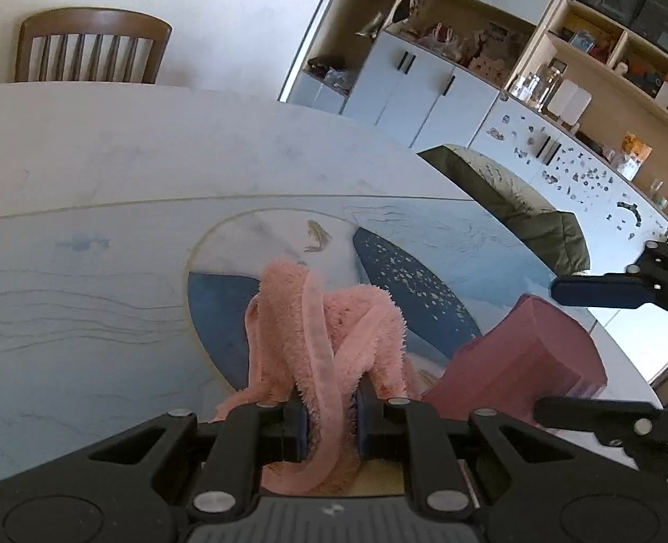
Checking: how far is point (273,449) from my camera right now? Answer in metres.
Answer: 0.094 metres
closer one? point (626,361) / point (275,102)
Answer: point (626,361)
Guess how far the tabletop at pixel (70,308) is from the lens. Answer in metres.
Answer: 0.180 metres
